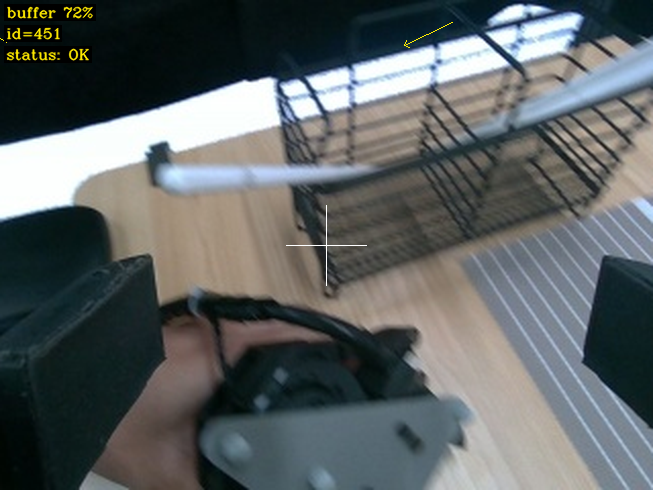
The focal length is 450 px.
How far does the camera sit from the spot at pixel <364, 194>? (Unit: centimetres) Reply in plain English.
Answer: The image puts the spot at pixel <364, 194> at a depth of 35.6 cm.
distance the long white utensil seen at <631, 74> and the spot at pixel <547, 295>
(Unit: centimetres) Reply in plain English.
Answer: The segment joining the long white utensil seen at <631, 74> and the spot at pixel <547, 295> has a length of 14.1 cm.
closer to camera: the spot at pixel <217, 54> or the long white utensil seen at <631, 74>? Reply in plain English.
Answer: Between the spot at pixel <217, 54> and the long white utensil seen at <631, 74>, the one more in the foreground is the long white utensil seen at <631, 74>.
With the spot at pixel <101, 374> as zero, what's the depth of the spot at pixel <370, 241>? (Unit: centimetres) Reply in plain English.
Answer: The spot at pixel <370, 241> is farther from the camera than the spot at pixel <101, 374> by 26.1 cm.
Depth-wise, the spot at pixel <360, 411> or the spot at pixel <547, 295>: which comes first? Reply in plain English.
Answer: When the spot at pixel <360, 411> and the spot at pixel <547, 295> are compared by distance to the camera, the closer is the spot at pixel <360, 411>.
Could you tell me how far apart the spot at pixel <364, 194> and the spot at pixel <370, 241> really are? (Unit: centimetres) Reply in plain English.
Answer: The estimated distance from the spot at pixel <370, 241> to the spot at pixel <364, 194> is 4.6 cm.
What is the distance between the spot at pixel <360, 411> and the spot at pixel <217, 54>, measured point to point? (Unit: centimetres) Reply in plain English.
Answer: A straight line from the spot at pixel <360, 411> to the spot at pixel <217, 54> would be 114.3 cm long.
